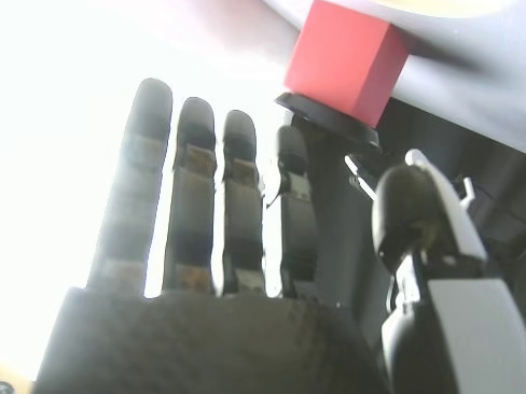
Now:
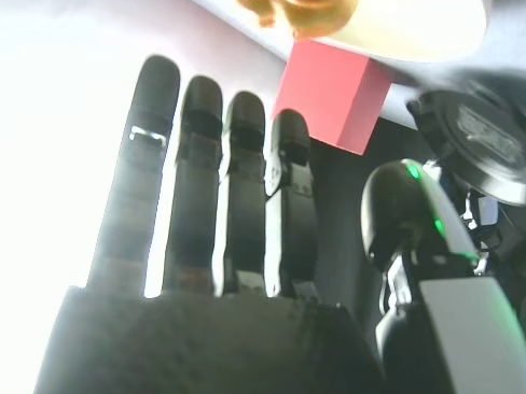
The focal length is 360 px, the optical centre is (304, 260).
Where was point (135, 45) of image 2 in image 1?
[144, 0]
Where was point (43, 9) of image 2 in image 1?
out of view
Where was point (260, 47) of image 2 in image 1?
[273, 12]
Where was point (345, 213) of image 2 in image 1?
[349, 193]
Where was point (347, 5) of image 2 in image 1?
out of view
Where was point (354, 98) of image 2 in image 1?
[371, 65]
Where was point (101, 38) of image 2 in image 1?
out of view
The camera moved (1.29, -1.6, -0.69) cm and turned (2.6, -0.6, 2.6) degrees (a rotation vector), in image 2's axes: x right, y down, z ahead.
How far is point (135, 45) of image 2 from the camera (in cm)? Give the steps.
In image 1: (144, 0)
Lens distortion: too large to triangulate
Depth ≈ 50.1 cm
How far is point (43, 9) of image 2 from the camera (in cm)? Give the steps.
In image 1: out of view, so can't triangulate
Depth ≈ 42.1 cm
